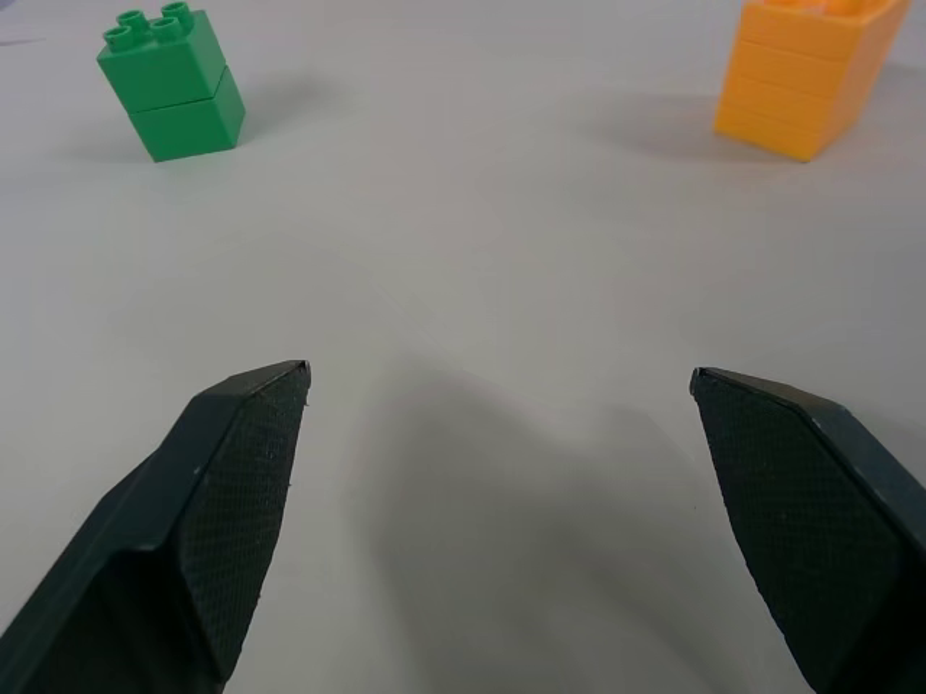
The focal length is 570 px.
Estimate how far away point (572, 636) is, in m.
0.090
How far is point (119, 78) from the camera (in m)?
0.199
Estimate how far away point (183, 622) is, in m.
0.061
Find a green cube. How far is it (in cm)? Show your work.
Location: (200, 126)
Opposite edges: (145, 147), (242, 103)
Apparent size = sqrt((242 - 145)^2 + (147 - 103)^2) = 107 px
True size: about 4.1 cm
Distance from the camera = focal length * true size / apparent size = 570 * 4.1 / 107 = 21.8 cm
